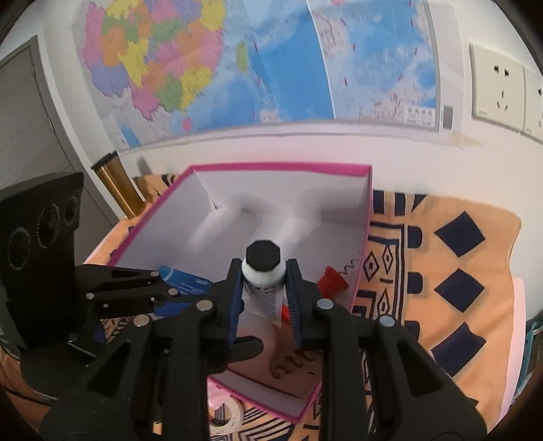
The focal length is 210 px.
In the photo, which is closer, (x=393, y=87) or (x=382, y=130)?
(x=393, y=87)

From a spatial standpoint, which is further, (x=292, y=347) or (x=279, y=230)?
(x=279, y=230)

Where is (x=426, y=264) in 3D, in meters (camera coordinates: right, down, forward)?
(0.213, 0.068, 0.205)

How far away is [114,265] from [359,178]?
1.124ft

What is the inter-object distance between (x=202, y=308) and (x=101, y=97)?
0.75 meters

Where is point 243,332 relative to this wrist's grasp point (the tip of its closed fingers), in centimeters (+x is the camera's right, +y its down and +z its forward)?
(-2.4, 10.4, 8.8)

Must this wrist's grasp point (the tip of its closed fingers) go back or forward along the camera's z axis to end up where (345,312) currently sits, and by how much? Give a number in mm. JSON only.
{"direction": "back", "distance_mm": 58}

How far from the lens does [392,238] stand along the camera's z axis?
24.6cm

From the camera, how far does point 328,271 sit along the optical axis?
21.4 centimetres

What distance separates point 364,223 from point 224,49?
1.023 ft

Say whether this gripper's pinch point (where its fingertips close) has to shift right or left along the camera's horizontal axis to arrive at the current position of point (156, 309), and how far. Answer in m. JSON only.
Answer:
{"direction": "left", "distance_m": 0.070}

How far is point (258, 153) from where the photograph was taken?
0.33 m

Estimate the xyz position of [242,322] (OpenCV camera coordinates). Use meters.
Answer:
(-0.026, 0.134, 0.230)

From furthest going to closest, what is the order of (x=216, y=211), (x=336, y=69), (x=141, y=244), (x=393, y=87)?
(x=216, y=211), (x=141, y=244), (x=336, y=69), (x=393, y=87)

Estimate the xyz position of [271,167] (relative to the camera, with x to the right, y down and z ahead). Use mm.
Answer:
(10, -60, 271)

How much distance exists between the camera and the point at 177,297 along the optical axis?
121 millimetres

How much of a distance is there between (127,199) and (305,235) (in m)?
0.48

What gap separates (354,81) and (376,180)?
0.443 ft

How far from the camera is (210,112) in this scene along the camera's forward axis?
0.31m

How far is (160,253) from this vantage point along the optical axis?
31.2cm

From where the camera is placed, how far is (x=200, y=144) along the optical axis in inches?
15.18

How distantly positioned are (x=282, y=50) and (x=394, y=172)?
20.9 cm

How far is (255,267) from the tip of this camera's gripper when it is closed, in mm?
29

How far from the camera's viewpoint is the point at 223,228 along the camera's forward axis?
0.36 meters

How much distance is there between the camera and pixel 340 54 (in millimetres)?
167

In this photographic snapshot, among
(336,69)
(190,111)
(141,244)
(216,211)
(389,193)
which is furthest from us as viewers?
(216,211)

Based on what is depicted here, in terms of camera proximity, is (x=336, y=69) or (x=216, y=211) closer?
(x=336, y=69)
